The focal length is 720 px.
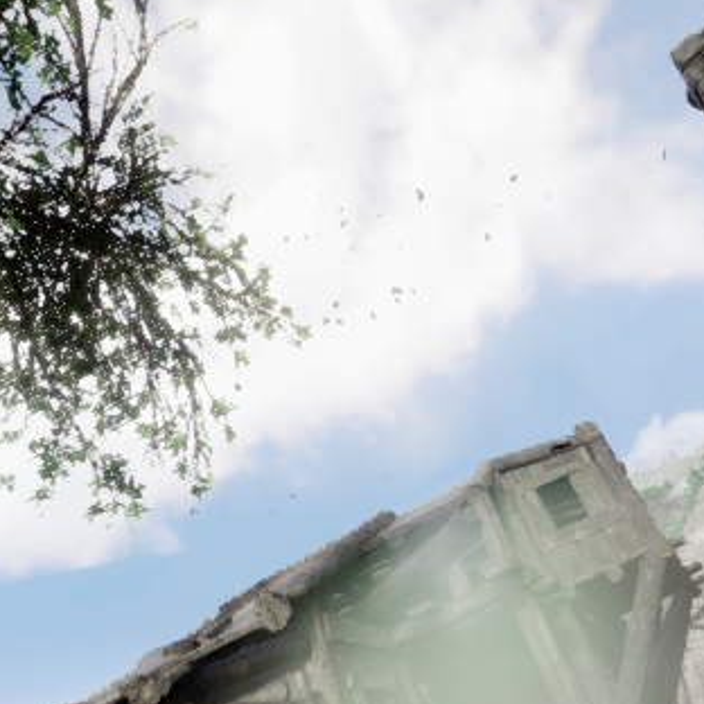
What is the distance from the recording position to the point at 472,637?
12.8 metres

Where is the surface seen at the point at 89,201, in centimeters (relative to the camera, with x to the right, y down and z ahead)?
(-106, -57, 330)

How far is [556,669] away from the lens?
33.0 ft

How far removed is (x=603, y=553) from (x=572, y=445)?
7.51 feet

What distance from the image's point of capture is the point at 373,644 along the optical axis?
10903 mm

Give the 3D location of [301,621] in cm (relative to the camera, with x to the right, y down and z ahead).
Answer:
(-71, 387, 988)

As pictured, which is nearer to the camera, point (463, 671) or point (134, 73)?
point (134, 73)

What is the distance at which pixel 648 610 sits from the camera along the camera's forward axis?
11.8 metres

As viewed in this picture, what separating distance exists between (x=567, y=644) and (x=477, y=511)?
10.2ft

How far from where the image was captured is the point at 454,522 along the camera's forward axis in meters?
11.9

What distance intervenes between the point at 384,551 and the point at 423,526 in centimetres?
102

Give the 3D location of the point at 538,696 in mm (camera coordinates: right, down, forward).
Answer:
(3399, 6292, 11998)

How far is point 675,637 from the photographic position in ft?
49.9

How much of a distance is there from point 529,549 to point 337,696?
5.52 meters

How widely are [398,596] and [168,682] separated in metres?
4.13

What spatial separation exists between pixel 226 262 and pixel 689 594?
1577cm

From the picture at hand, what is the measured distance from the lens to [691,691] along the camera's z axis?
33.6 metres

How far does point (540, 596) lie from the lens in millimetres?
11670

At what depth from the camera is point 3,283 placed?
11.4ft
